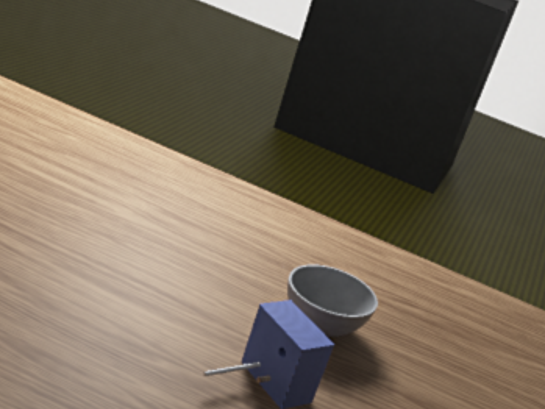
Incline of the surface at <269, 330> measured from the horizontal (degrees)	89
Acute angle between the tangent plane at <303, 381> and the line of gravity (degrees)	0
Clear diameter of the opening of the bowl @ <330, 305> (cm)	9.9
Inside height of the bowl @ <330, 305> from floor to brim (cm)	4.5
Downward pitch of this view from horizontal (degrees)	24
